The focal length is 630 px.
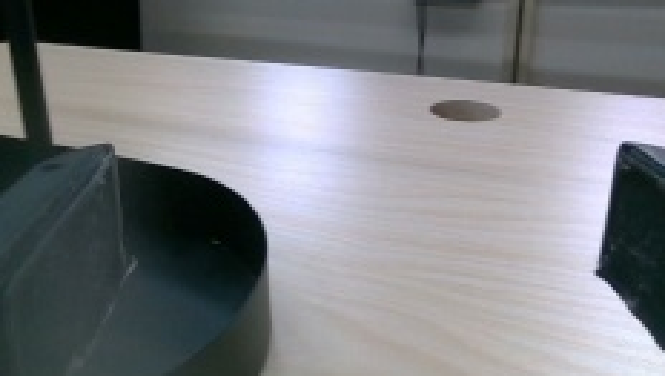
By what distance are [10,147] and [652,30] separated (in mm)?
1310

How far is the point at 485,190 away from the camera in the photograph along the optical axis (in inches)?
12.91

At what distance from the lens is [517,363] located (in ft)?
0.683

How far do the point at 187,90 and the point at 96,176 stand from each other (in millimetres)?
438

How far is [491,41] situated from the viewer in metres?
1.448

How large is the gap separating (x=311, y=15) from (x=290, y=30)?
7.3 cm

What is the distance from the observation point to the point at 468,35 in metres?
1.463

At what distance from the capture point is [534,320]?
0.748 feet

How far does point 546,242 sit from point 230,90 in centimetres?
30.7

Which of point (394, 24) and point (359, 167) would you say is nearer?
point (359, 167)

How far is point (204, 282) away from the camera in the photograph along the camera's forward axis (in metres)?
0.243

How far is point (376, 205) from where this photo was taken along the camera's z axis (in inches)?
12.26

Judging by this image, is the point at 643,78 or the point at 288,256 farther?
the point at 643,78

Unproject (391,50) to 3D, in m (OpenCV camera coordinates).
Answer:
(0.147, -0.349, 1.560)

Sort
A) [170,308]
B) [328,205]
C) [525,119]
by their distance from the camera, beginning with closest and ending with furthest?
[170,308] < [328,205] < [525,119]

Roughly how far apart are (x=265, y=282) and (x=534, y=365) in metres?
0.090

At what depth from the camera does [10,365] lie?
0.212 ft

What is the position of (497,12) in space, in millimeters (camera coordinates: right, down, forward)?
(377, -403, 1417)

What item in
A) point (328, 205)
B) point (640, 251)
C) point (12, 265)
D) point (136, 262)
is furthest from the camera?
point (328, 205)

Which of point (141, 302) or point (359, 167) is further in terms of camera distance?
point (359, 167)

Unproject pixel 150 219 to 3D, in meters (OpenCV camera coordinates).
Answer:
(-0.082, 0.014, 0.279)

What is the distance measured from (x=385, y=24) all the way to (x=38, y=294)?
60.44 inches

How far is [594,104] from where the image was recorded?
45.1 centimetres
